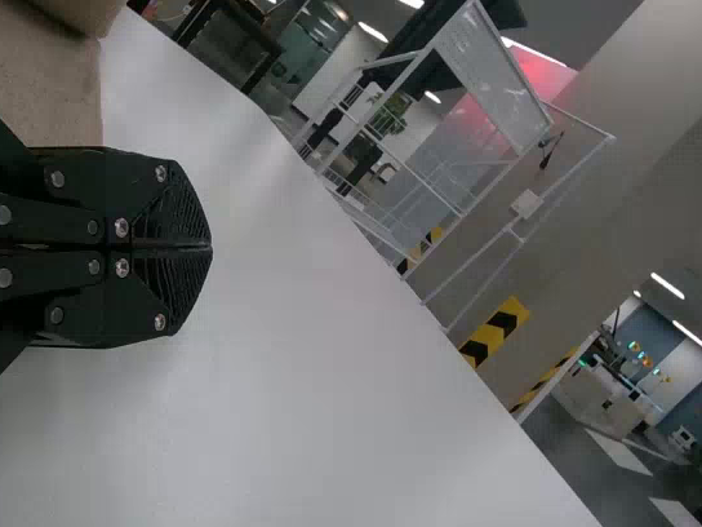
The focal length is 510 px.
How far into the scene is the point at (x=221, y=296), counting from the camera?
297mm.
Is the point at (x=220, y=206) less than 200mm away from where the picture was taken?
No.
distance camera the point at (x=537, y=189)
2394mm.
